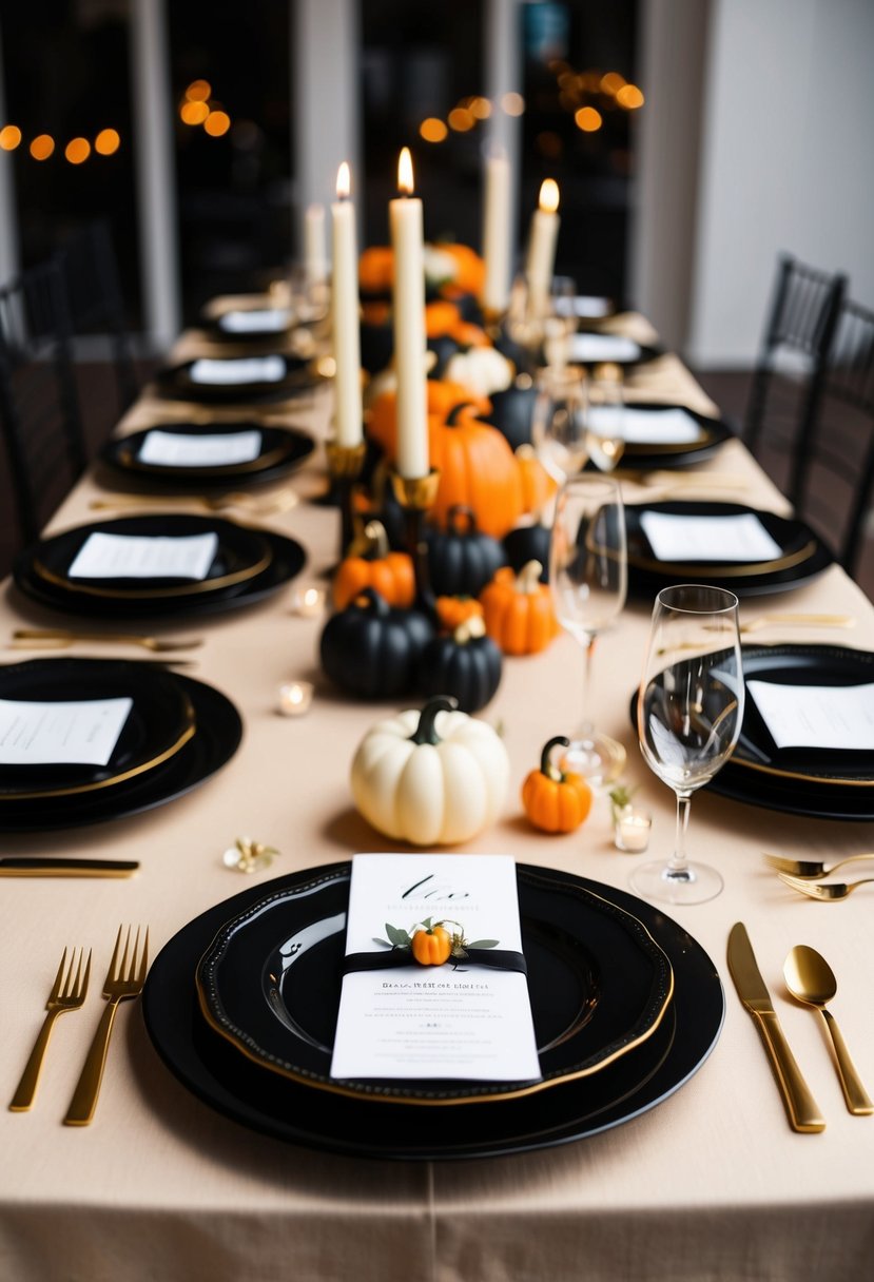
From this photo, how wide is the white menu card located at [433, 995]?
0.11 m
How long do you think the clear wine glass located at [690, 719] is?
0.20 m
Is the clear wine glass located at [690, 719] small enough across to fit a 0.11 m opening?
yes
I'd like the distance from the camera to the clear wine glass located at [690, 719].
1.33 m
